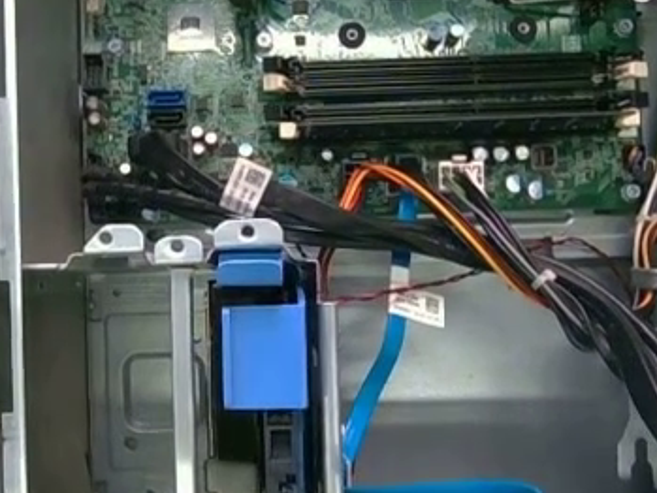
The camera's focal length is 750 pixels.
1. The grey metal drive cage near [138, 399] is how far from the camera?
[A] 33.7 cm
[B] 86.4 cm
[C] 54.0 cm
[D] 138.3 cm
A
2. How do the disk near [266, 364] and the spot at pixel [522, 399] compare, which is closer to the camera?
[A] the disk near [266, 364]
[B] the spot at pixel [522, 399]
A
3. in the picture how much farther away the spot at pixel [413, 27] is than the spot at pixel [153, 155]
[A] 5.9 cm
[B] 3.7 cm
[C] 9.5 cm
A
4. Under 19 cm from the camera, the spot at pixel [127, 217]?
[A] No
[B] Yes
A
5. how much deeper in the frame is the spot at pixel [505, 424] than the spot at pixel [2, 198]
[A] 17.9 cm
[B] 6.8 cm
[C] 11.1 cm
A
